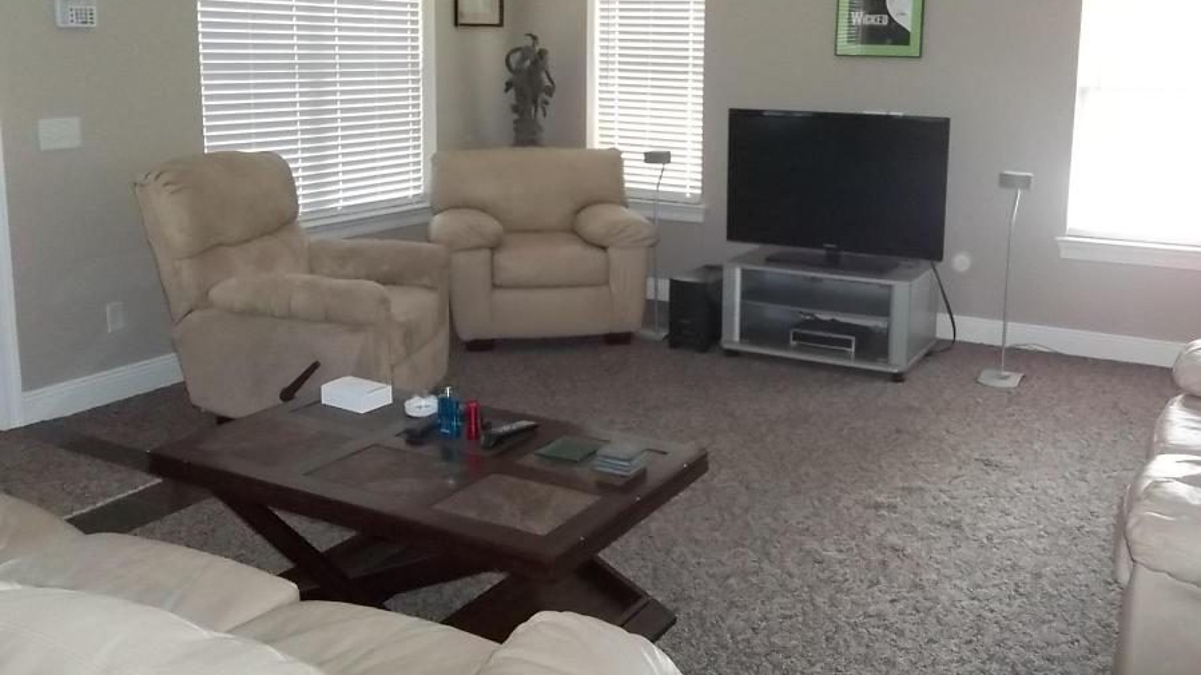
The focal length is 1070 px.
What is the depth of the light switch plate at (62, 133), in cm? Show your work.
Edge pixels: (38, 133), (82, 133)
True size ≈ 16.9 cm
Apparent size = 82 - 38 = 44 px
Depth = focal length × true size / apparent size = 1070 × 16.9 / 44 = 411.0 cm
